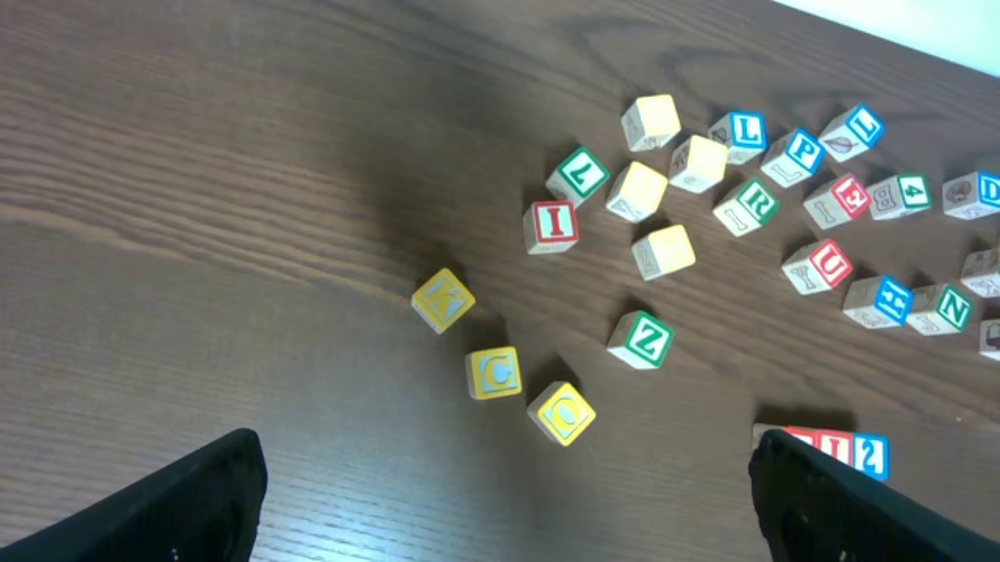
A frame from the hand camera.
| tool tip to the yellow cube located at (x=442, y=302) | 23 cm |
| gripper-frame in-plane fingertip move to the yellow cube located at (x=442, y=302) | left: 4 cm, down: 8 cm |
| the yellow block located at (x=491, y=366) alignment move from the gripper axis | left: 1 cm, down: 12 cm |
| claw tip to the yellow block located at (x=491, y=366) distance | 23 cm |
